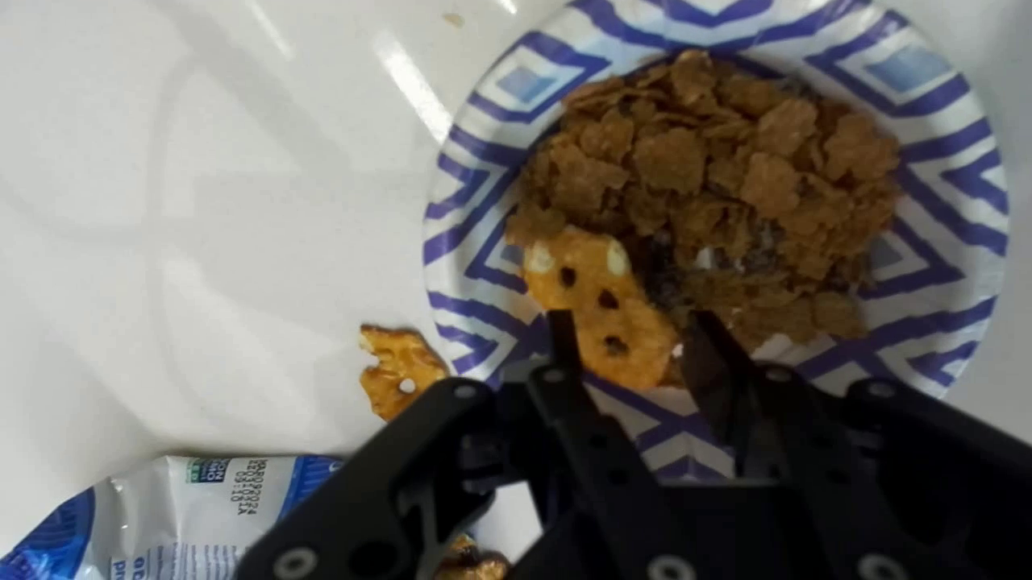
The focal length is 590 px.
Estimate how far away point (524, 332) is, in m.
0.181
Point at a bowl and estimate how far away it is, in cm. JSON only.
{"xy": [955, 202], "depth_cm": 13.4}
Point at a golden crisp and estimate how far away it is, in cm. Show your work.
Pixel: (629, 322)
Endpoints: (552, 233), (653, 389)
Size in the image = sqrt((653 - 552)^2 + (389 - 233)^2) = 186 px
Physical size: about 5.2 cm
Distance from the camera = focal length * physical size / size in the image = 590 * 5.2 / 186 = 16.5 cm
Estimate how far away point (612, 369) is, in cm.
16.7
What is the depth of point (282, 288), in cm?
21.2
